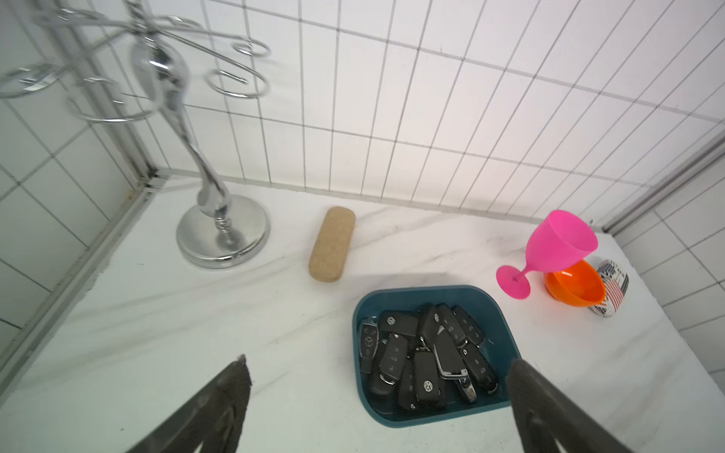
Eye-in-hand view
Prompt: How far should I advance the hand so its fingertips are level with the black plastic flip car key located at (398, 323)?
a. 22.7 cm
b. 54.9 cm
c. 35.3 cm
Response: a

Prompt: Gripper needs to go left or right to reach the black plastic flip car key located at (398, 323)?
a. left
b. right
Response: b

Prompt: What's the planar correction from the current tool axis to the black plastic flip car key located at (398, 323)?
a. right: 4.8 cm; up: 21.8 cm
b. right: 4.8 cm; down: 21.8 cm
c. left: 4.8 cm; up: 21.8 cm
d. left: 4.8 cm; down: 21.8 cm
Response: b

